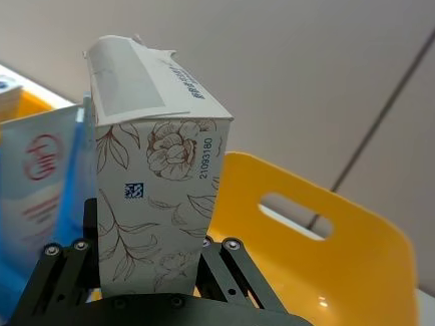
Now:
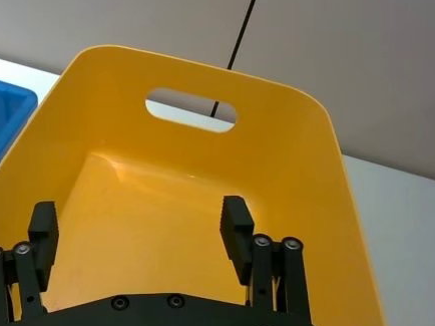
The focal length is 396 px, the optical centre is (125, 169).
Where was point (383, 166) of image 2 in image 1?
out of view
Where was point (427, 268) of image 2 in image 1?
out of view
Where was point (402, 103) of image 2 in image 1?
out of view
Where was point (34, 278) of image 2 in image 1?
on the gripper
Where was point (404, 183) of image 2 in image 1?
out of view
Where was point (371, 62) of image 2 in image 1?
out of view
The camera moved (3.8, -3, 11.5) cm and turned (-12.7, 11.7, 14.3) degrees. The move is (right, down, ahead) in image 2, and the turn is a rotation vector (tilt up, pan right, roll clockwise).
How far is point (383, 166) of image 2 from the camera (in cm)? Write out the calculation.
Match in image 1: out of view, so can't triangulate
Estimated depth ≈ 40.0 cm
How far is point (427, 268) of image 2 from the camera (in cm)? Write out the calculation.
Match in image 1: out of view, so can't triangulate
Estimated depth ≈ 31.9 cm
